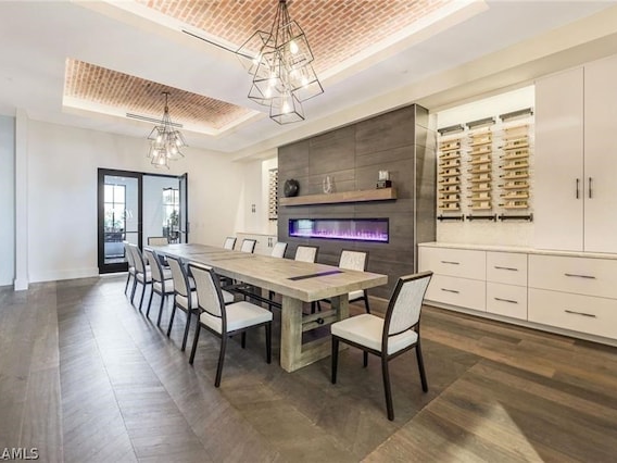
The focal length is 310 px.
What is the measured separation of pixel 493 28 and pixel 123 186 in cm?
727

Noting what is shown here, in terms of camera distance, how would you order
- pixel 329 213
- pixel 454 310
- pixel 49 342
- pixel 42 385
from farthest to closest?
pixel 329 213 → pixel 454 310 → pixel 49 342 → pixel 42 385

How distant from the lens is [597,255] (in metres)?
2.96

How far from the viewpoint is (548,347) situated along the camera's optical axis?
9.63ft

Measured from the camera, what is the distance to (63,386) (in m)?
2.25

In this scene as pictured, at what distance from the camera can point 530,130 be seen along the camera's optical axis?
3.83 meters

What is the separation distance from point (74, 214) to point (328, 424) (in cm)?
685

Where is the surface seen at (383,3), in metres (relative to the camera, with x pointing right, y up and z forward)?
(0.75, 2.25, 3.03)

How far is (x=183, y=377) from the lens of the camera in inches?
93.7

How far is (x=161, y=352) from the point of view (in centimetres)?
281

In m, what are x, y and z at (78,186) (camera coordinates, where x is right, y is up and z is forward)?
(-4.77, 0.94, 6.36)

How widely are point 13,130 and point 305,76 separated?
19.5 ft

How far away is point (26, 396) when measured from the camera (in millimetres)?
2123

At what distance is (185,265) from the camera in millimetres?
3154

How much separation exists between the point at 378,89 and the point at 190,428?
447cm

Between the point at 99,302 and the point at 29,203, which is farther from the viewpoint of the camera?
the point at 29,203

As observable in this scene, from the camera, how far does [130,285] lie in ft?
18.6

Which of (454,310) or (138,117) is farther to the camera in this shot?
(138,117)

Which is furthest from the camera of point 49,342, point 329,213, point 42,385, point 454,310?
point 329,213

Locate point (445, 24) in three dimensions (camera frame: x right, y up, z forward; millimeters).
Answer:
(1356, 2043, 3027)

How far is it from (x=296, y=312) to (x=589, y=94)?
3767mm

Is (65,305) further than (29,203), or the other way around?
(29,203)

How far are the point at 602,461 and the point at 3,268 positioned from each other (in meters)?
8.14
